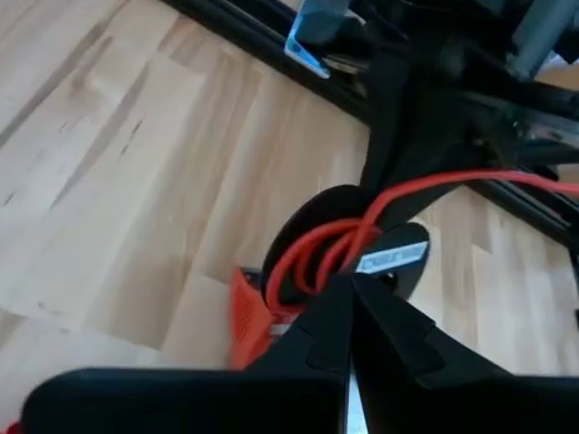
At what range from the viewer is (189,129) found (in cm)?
30.8

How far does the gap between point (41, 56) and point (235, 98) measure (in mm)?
139

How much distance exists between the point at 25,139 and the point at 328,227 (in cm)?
19.8

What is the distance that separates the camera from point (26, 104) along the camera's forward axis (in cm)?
25.7

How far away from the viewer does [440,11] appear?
168 millimetres

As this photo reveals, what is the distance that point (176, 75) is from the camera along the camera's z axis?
326 mm

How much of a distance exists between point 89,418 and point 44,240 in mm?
223

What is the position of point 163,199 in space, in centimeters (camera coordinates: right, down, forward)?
(-8.4, -1.1, 27.1)

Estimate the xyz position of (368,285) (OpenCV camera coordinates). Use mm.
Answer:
(18, 16, 92)

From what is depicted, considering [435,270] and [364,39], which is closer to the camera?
[364,39]

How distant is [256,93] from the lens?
1.185 ft

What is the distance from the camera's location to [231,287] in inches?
10.31

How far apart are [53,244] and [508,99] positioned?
9.30 inches

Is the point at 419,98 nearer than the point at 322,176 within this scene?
Yes

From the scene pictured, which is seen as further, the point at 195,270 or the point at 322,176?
the point at 322,176

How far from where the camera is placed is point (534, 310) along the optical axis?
0.42 m

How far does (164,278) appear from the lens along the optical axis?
0.813 ft
